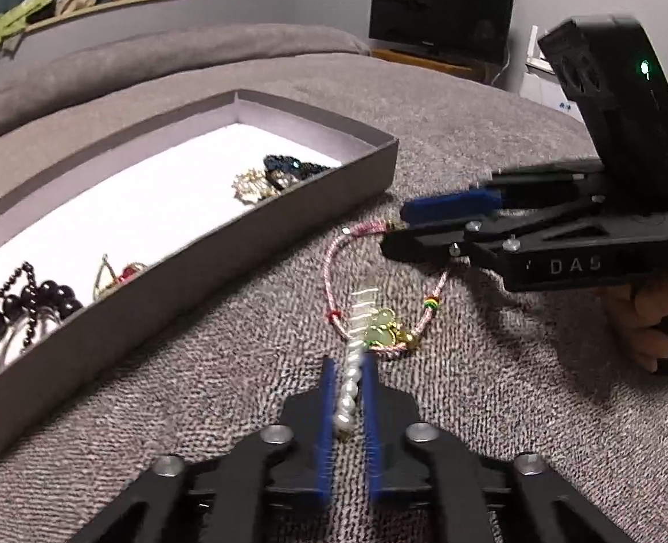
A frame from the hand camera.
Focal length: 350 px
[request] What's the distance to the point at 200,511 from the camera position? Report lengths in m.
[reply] 0.062 m
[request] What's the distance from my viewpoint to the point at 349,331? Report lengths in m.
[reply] 0.138 m
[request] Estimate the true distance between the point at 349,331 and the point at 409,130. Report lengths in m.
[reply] 0.279 m
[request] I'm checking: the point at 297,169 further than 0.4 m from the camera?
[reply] No
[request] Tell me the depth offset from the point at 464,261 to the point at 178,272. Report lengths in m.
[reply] -0.041 m
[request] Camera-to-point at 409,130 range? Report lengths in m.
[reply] 0.345 m
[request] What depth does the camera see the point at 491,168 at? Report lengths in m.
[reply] 0.280 m
